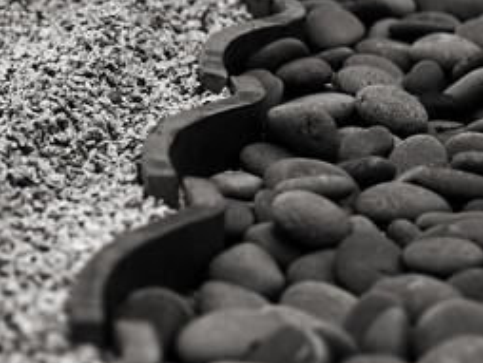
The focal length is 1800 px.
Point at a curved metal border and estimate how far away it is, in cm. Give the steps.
Location: (202, 139)
Edge pixels: (143, 185), (265, 92)
Size in pixels = sqrt((265 - 143)^2 + (185 - 92)^2) = 153 px
Physical size ≈ 16.1 cm
Depth = focal length * physical size / size in pixels = 1800 * 16.1 / 153 = 189.4 cm
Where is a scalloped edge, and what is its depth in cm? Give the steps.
Location: (147, 263)
Edge pixels: (69, 324), (223, 202)
Size in pixels = sqrt((223 - 69)^2 + (324 - 202)^2) = 196 px
Physical size ≈ 18.5 cm
Depth = focal length * physical size / size in pixels = 1800 * 18.5 / 196 = 169.9 cm
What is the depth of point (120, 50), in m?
2.06
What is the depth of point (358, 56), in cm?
205.8
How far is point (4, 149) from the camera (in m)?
1.85
